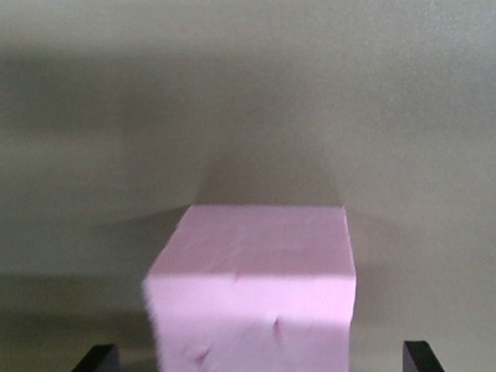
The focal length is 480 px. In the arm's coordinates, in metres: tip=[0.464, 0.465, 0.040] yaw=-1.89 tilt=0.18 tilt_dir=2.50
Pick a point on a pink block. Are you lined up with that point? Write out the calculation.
Pink block: at (250, 283)
Spot straight below the gripper: (262, 351)
Offset right in the picture ≈ -0.001 m
Offset up in the picture ≈ 0.037 m
Picture right, in the arm's axes = (cos(yaw), sin(yaw)) = (cos(-1.89), sin(-1.89)) = (-0.314, -0.949)
Picture up, in the arm's axes = (-sin(yaw), cos(yaw)) = (0.949, -0.314)
Move = offset right × picture right + offset up × picture up = -0.001 × (-0.314, -0.949) + 0.037 × (0.949, -0.314) = (0.035, -0.011) m
New position = tip + move = (0.464, 0.465) + (0.035, -0.011) = (0.499, 0.454) m
Length of the move = √(0.035² + (-0.011)²) = 0.037 m
Lined up (within 0.02 m)? 0.037 ≥ 0.02, so no
